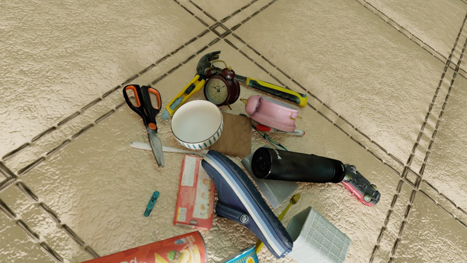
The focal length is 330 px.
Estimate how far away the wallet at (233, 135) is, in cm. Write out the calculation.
Edge pixels: (230, 113), (230, 155)
Physical size across the line of sight ≈ 10.2 cm
Size in pixels = 155 − 113 = 42 px
Distance from the camera = focal length × physical size / size in pixels = 330 × 10.2 / 42 = 80.1 cm
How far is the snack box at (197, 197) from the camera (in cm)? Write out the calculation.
Edge pixels: (201, 158), (190, 228)
Physical size across the line of sight ≈ 14.9 cm
Size in pixels = √((201 − 190)² + (228 − 158)²) = 71 px
Distance from the camera = focal length × physical size / size in pixels = 330 × 14.9 / 71 = 69.3 cm
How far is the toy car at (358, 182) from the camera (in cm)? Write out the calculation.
Edge pixels: (344, 165), (379, 198)
Physical size across the line of sight ≈ 12.2 cm
Size in pixels = √((379 − 344)² + (198 − 165)²) = 48 px
Distance from the camera = focal length × physical size / size in pixels = 330 × 12.2 / 48 = 83.9 cm
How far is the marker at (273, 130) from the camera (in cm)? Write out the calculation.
Edge pixels: (255, 127), (304, 133)
Physical size across the line of sight ≈ 12.8 cm
Size in pixels = √((304 − 255)² + (133 − 127)²) = 49 px
Distance from the camera = focal length × physical size / size in pixels = 330 × 12.8 / 49 = 86.2 cm
